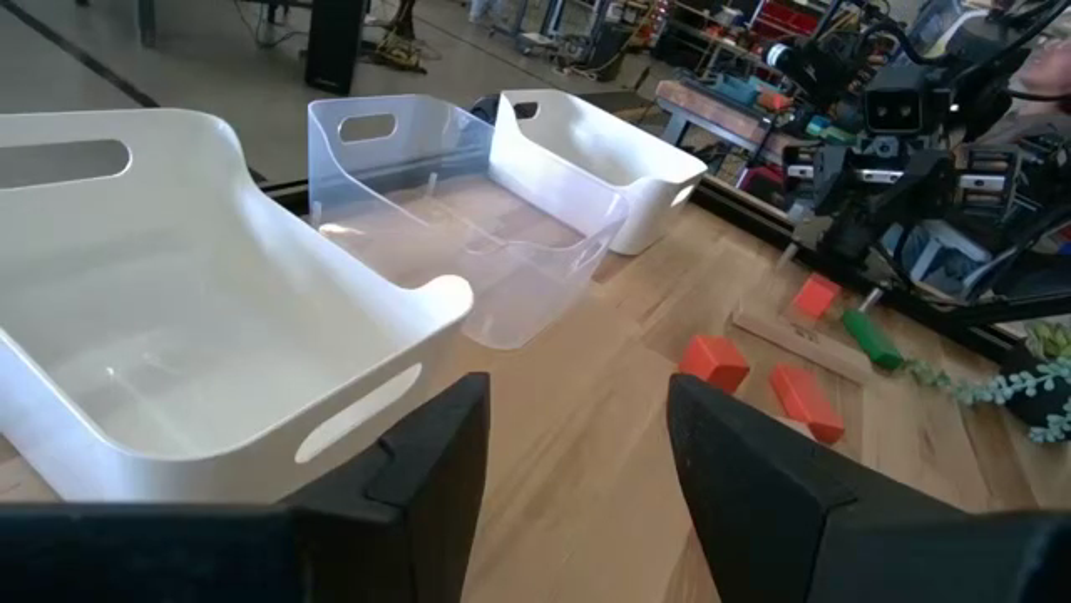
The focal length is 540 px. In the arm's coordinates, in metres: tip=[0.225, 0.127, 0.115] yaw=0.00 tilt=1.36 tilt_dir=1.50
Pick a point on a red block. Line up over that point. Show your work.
Red block: at (805, 402)
Spot straight below the gripper: below the image
Offset right in the image ≈ 0.216 m
Offset up in the image ≈ 0.192 m
Image right, in the arm's axes = (cos(yaw), sin(yaw)) = (cos(0.00), sin(0.00)) = (1.000, 0.000)
Image up, in the arm's axes = (-sin(yaw), cos(yaw)) = (0.000, 1.000)
Move = offset right * image right + offset up * image up = 0.216 * (1.000, 0.000) + 0.192 * (0.000, 1.000) = (0.216, 0.192) m
Goal = tip + move = (0.225, 0.127) + (0.216, 0.192) = (0.441, 0.319) m
Length of the move = sqrt(0.216^2 + 0.192^2) = 0.289 m
Lined up to begin with (within 0.02 m)? 0.289 >= 0.02, so no
